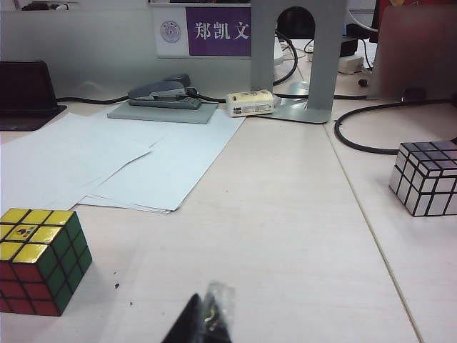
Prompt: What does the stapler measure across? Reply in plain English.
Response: The true width of the stapler is 2.1 in.

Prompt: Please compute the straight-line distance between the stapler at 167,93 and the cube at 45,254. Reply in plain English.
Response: As the crow flies, the stapler at 167,93 to the cube at 45,254 is 16.4 in.

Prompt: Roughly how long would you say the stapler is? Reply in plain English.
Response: Physically, the stapler is about 4.4 in in length.

